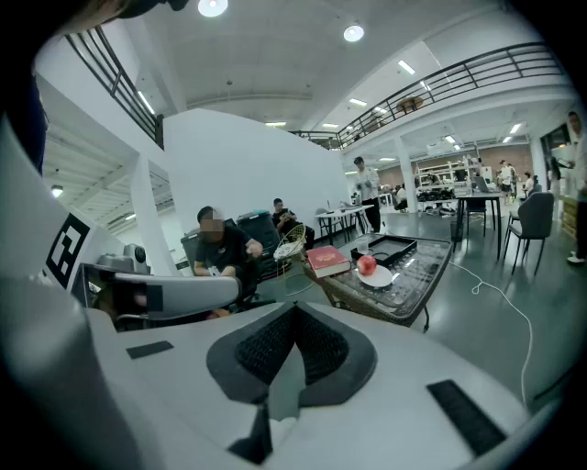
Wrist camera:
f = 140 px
1. From where the camera stands, is the tray located at (x=393, y=247) or the spot at pixel (x=401, y=201) closer? Tell me briefly.
That's the tray located at (x=393, y=247).
2. How much distance separates the camera from the spot at pixel (x=315, y=187)? Roughly is fine. Tell me briefly.
The camera is 3.2 m from the spot at pixel (x=315, y=187).
3. Verify: the spot at pixel (x=247, y=129) has smaller depth from the camera than the spot at pixel (x=355, y=119). Answer yes or no.
yes
4. Please estimate how far the spot at pixel (x=355, y=119) lies from the tray located at (x=393, y=247). Roughly is fine. Tell me briefly.
roughly 5.9 m
